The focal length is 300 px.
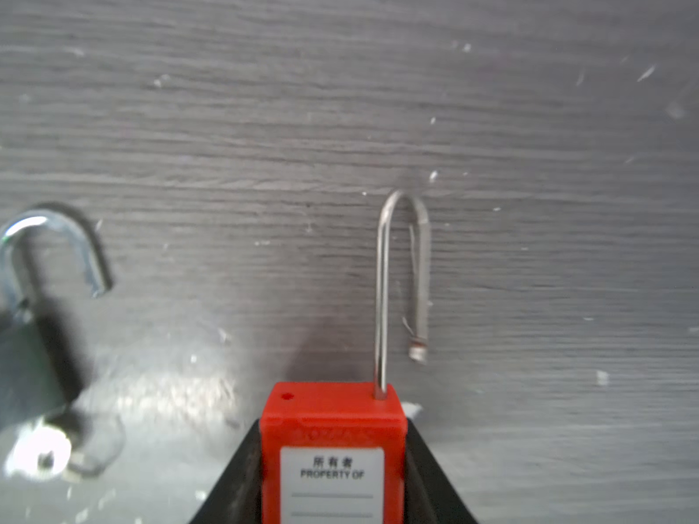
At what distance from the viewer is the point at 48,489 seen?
0.319 feet

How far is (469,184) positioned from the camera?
0.358 ft

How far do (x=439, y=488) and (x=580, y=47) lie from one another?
0.14 meters

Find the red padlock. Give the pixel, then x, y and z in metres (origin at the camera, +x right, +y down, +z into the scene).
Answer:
(330,409), at (-0.005, 0.037, 0.079)

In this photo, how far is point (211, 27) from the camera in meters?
0.09

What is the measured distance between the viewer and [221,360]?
0.334ft

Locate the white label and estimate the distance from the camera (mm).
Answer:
(330, 473), 75 mm

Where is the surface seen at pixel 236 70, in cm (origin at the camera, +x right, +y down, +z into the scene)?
(-3.7, -5.8, 9.4)

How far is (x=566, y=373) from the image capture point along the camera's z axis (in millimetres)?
122

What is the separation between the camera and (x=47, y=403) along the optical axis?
86mm

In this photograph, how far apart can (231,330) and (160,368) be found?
27mm

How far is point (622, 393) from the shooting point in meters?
0.13

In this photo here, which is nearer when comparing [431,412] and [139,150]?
[139,150]

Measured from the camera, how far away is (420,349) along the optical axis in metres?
0.11

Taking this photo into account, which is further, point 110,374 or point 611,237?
point 611,237

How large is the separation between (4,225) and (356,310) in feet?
0.38

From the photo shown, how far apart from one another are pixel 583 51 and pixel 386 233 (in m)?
0.09

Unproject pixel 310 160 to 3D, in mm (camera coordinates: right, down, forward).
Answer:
(-14, -32, 100)
